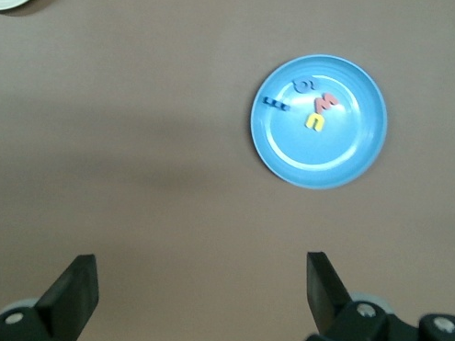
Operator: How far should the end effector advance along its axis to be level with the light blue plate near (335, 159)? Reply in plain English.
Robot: It's 0.375 m.
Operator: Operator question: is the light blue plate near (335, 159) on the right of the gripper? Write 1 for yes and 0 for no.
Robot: 1
